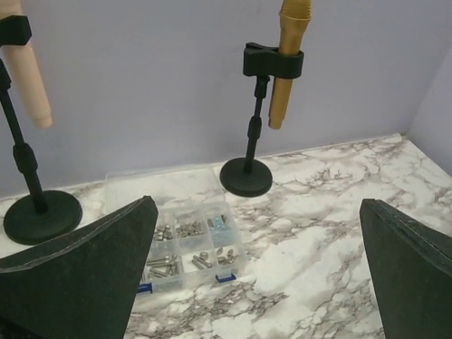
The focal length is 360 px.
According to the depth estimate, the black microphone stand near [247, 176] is seventy-three centimetres from the camera.
